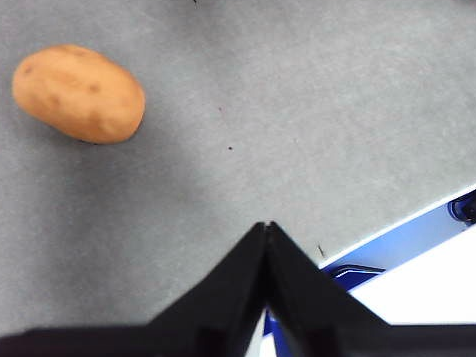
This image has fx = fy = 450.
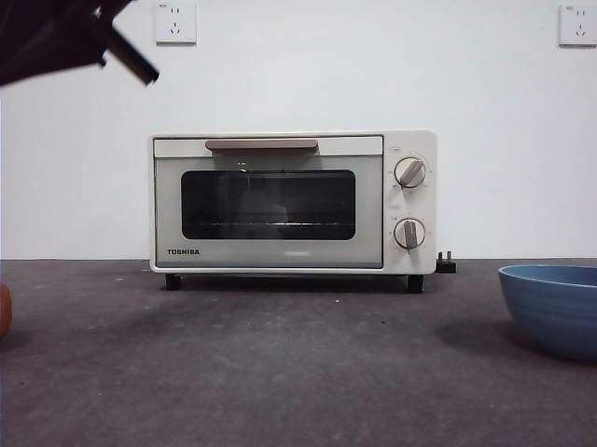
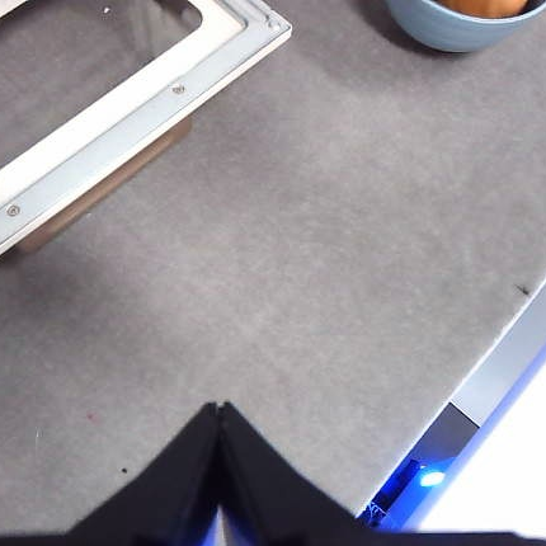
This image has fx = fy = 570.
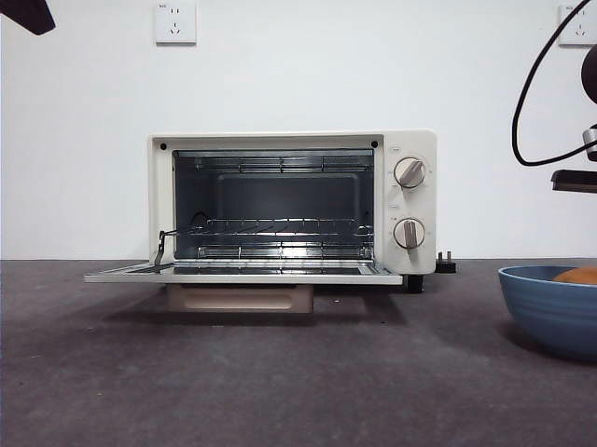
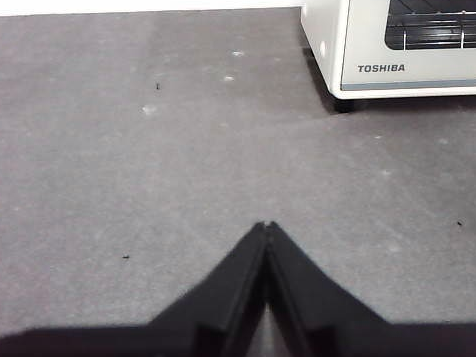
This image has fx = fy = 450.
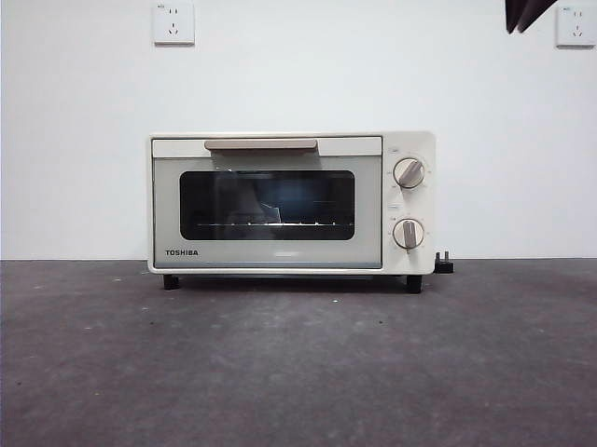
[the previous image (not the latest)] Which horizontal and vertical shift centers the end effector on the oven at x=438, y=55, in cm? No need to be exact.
Right 15cm; up 1cm
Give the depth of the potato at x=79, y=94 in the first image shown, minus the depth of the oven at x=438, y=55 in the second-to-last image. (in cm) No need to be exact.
-8cm
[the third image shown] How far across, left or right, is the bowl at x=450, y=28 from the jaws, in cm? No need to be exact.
Right 15cm
